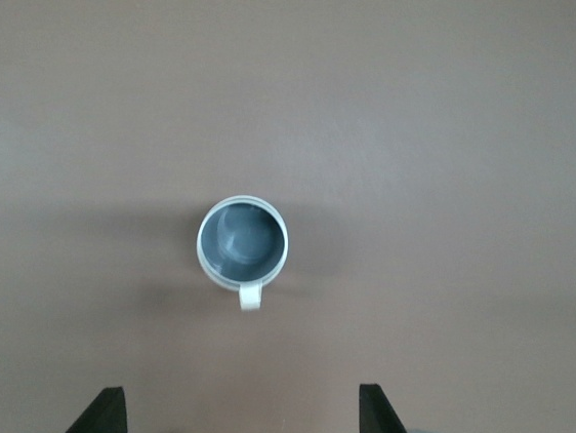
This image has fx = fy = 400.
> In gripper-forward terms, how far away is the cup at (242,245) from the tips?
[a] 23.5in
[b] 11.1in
[b]
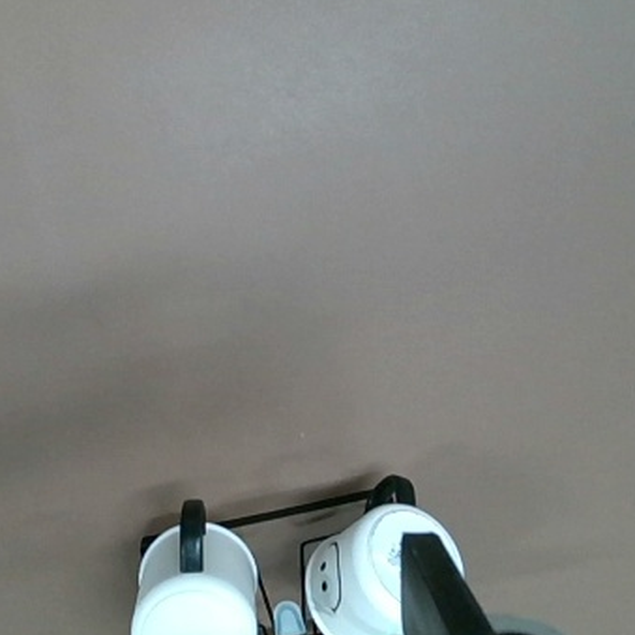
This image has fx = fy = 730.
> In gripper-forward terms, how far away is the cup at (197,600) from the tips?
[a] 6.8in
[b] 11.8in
[b]
